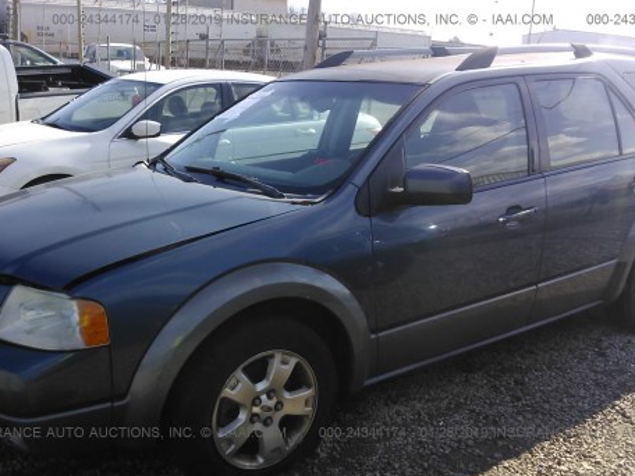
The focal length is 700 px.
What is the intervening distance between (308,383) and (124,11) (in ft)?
126

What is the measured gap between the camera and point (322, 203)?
304cm

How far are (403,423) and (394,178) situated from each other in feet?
4.04

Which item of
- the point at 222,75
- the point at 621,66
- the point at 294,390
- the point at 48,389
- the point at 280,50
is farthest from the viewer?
the point at 280,50

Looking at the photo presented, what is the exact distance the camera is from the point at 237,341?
107 inches

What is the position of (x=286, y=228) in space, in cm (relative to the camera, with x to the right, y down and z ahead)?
(-13, -4, 288)

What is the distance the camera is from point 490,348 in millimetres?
4413

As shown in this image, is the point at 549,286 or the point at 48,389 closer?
the point at 48,389

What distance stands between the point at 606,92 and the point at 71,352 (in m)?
3.45

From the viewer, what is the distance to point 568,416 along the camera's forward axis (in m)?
3.62

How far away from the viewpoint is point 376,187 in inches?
124

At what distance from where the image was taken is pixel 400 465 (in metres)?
3.12

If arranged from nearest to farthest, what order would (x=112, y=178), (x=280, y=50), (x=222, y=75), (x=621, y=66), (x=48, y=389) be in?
(x=48, y=389) → (x=112, y=178) → (x=621, y=66) → (x=222, y=75) → (x=280, y=50)

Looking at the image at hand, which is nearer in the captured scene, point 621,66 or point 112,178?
point 112,178

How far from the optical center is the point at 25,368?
2415mm

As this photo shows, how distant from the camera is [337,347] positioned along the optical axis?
312 centimetres

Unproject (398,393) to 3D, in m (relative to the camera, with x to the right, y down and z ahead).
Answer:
(0.44, 0.85, 3.81)

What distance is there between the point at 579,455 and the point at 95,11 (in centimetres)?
3917

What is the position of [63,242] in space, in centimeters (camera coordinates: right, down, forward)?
(-99, 2, 272)

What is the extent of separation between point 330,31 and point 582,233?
35917 millimetres

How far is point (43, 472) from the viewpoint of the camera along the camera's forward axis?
2941mm

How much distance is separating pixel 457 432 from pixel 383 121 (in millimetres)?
1552
